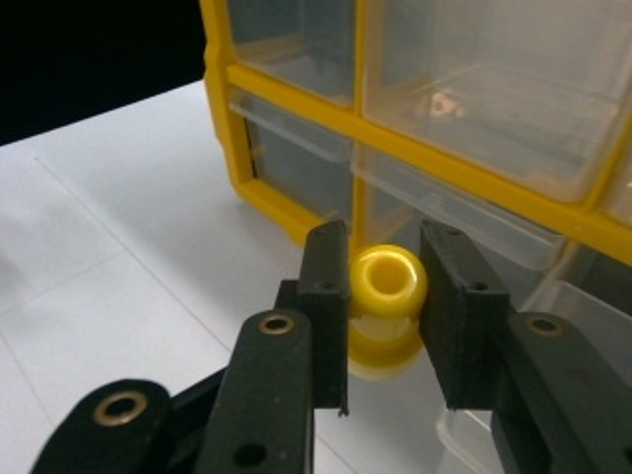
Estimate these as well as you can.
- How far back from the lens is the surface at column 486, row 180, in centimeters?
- 18.4 centimeters
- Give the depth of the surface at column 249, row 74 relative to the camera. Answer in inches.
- 11.2 inches
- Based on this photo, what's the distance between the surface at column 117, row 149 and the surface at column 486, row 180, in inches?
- 15.5 inches
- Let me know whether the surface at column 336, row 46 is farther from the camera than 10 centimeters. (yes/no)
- yes
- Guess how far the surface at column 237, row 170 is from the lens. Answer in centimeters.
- 34.8 centimeters
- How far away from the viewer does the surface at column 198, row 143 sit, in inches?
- 18.1 inches
